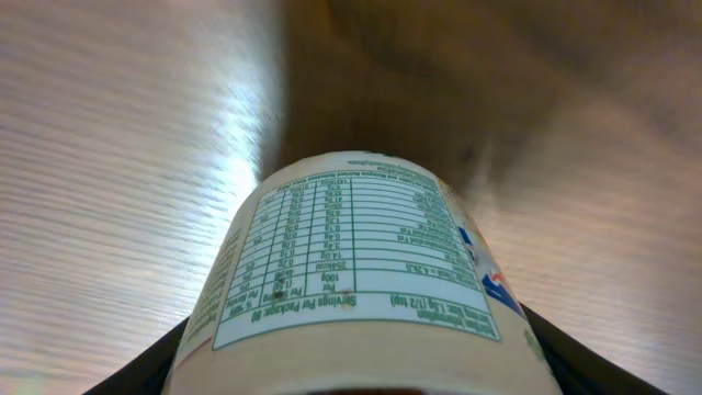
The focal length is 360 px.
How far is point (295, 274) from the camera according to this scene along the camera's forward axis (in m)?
0.059

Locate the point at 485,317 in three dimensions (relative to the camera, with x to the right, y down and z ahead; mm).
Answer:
(22, 20, 57)

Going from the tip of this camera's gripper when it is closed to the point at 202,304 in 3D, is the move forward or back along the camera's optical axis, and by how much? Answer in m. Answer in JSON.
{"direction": "back", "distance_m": 0.027}

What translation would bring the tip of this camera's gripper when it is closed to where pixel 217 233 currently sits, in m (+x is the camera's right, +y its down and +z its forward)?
(-0.045, -0.022, 0.028)

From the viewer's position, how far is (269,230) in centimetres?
7.0

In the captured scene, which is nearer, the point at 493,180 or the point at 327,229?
the point at 327,229

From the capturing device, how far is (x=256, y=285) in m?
0.060

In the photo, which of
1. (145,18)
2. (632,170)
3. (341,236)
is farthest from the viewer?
(632,170)

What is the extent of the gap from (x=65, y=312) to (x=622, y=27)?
215 mm

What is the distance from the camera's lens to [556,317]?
5.67 inches

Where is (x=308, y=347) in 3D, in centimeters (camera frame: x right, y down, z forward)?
(-0.5, 2.1, 4.9)

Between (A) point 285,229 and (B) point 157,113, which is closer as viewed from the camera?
(A) point 285,229

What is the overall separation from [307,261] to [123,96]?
0.251 ft

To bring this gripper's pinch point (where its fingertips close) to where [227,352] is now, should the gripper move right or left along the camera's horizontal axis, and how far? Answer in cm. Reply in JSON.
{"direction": "left", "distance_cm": 1.8}

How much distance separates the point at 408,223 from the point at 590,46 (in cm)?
6.8

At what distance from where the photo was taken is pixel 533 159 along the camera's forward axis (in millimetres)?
105

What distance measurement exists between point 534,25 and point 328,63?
52mm

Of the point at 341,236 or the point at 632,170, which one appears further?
the point at 632,170

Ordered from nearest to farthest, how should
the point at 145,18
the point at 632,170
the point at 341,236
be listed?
1. the point at 341,236
2. the point at 145,18
3. the point at 632,170

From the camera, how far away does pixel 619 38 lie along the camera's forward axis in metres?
0.087

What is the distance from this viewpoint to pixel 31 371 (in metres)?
0.171

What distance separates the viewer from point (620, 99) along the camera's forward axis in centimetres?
9.5

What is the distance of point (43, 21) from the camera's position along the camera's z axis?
0.087 meters

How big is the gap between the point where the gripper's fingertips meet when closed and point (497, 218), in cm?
6.1

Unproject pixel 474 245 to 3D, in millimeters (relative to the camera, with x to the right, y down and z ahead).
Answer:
(27, 10, 75)

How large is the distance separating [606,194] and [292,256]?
0.104m
